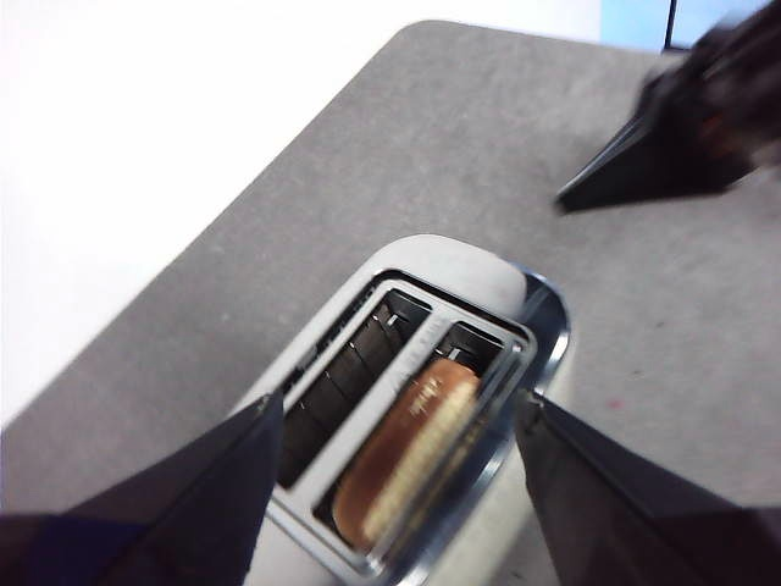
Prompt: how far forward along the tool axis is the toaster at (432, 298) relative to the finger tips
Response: around 221 millimetres

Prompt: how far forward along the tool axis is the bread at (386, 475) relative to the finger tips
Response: around 120 millimetres

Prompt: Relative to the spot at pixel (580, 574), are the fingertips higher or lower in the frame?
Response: higher

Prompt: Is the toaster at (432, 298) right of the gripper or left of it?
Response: right

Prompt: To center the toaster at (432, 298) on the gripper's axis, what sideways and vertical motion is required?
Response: right: 21 millimetres, then down: 57 millimetres

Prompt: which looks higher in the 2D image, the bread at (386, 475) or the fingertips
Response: the fingertips

